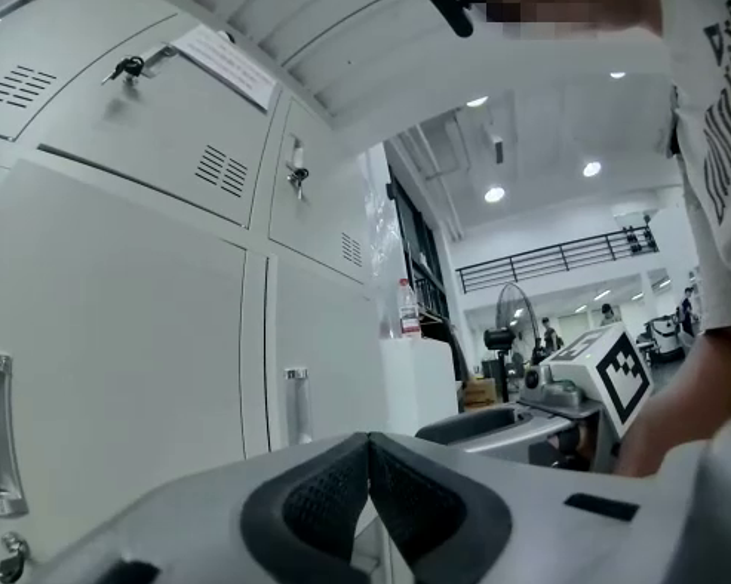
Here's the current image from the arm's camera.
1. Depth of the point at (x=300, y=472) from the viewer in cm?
5.9 centimeters
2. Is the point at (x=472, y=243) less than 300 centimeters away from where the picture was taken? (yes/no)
No
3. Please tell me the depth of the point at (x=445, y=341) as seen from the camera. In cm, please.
192.7 centimeters
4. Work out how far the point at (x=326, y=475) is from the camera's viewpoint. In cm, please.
6.3 centimeters
